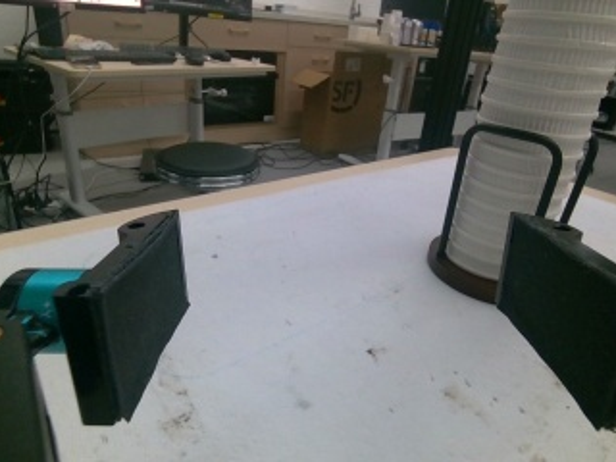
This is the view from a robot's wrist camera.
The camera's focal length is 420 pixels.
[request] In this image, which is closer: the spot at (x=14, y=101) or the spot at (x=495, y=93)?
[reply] spot at (x=495, y=93)
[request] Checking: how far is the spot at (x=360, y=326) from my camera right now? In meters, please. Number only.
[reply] 0.3
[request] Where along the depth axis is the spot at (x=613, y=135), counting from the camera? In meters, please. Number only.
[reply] 3.9
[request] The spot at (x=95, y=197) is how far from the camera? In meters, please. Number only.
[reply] 1.9
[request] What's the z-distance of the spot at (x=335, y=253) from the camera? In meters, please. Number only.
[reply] 0.4
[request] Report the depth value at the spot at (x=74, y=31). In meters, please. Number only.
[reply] 2.0
